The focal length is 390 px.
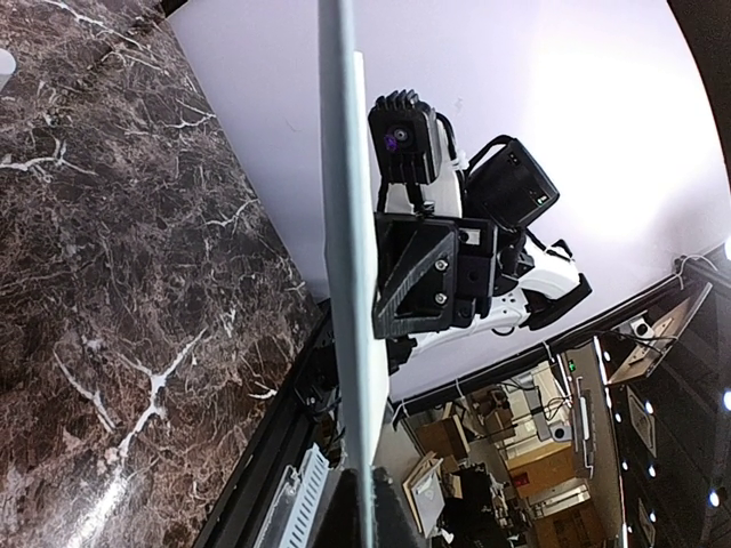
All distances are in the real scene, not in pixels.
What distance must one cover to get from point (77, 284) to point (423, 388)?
0.70m

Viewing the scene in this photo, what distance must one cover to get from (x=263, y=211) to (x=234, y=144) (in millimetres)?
175

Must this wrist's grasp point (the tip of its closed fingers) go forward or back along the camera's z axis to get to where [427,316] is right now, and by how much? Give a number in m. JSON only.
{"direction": "forward", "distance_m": 0.132}

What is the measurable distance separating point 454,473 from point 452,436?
0.37 meters

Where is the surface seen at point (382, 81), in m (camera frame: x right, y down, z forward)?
(0.047, -0.350, 0.649)

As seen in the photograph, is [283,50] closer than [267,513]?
No

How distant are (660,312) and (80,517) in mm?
972

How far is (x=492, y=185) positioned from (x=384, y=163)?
107mm

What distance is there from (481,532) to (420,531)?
3.09m

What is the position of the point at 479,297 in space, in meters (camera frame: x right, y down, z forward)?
(0.077, 0.014, 0.238)

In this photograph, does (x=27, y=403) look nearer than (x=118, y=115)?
Yes

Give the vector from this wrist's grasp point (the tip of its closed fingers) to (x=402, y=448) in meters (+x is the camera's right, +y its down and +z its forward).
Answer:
(0.095, 0.307, 0.671)

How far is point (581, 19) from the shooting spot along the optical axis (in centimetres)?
55.1

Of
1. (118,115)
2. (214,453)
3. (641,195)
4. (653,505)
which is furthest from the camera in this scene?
(653,505)

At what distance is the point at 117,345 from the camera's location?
0.27 m

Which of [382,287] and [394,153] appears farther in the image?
[394,153]

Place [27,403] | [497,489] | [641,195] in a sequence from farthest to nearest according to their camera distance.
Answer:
[497,489] → [641,195] → [27,403]

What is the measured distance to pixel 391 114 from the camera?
20.1 cm

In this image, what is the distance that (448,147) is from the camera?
0.23 metres

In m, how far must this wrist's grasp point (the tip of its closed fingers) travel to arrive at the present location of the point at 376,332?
0.10

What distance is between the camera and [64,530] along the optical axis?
0.16 meters

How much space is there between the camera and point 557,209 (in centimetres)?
66.5

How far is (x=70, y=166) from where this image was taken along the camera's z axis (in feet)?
0.93

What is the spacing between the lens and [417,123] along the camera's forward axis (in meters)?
0.20

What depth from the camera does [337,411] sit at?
562 millimetres

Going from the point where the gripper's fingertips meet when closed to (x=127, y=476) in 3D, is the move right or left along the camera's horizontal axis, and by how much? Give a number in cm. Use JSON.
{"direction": "left", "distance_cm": 16.7}

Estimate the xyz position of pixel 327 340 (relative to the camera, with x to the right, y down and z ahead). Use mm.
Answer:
(-49, 110, 655)
